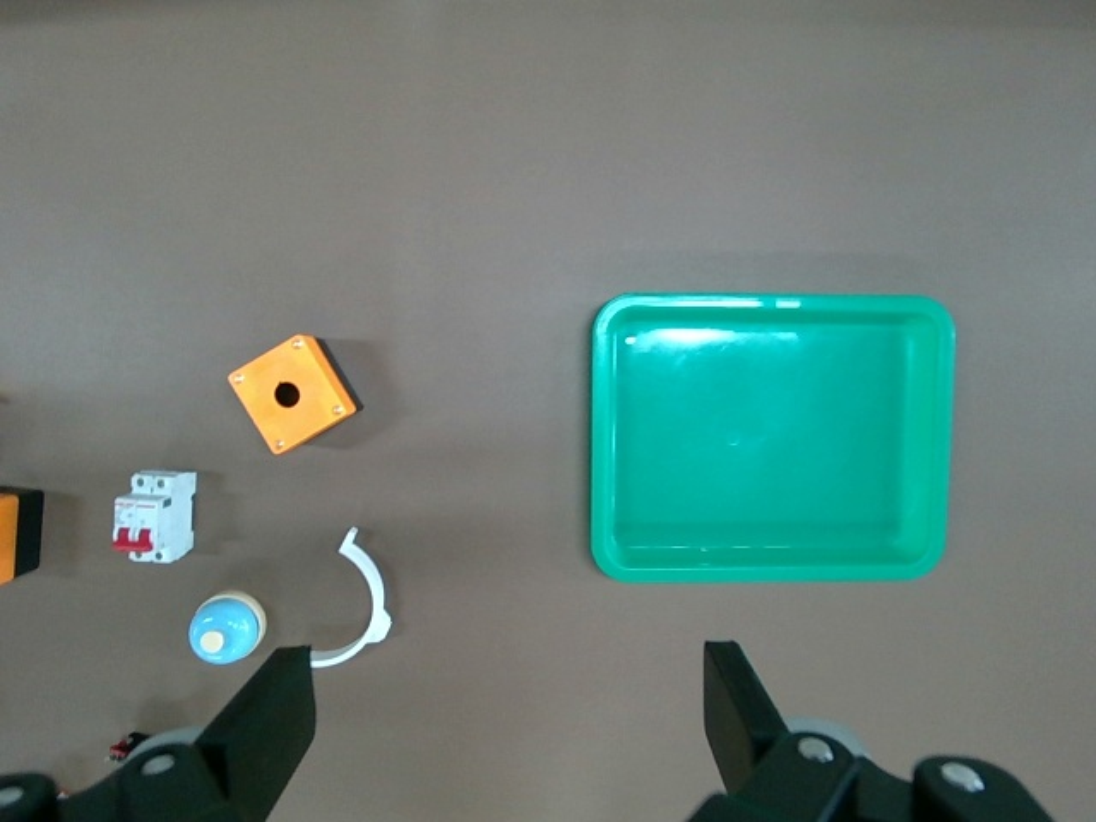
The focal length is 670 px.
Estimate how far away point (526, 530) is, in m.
0.629
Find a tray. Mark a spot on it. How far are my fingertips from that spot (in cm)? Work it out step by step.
Where the fingertips would meet: at (508, 654), depth ≈ 16.4 cm
Tray: at (771, 428), depth ≈ 62.8 cm
Ahead = object depth - fingertip depth = 62.8 - 16.4 = 46.4 cm
Right of the fingertips ≈ 21.9 cm
Down from the fingertips ≈ -4.5 cm
Distance = √(ahead² + right² + down²) = √(46.4² + 21.9² + (-4.5)²) = 51.5 cm
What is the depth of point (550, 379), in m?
0.619
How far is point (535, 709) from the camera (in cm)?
64.1
